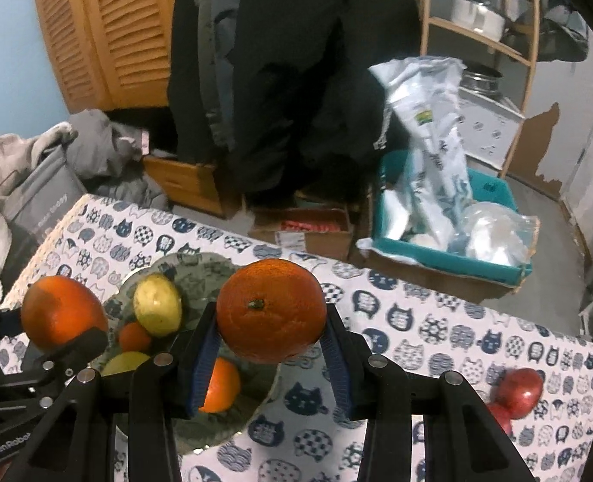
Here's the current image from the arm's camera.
- depth of the point at (189, 442)
Answer in centimeters. Digits only.
= 21
- Pick the nearer of the point at (440, 241) and the point at (88, 373).
= point at (88, 373)
- Along the viewing direction, how far away is the point at (154, 361)? Answer in centimeters. Digits only.
= 7
- What's the depth to the point at (81, 264)? Answer in centimeters. Digits only.
= 36
- Which sits in front relative to the camera, the point at (419, 365) or the point at (333, 99)?
= point at (419, 365)
- How far is the point at (419, 365) from the point at (88, 373)? Answer in centimeters. Digits only.
= 32
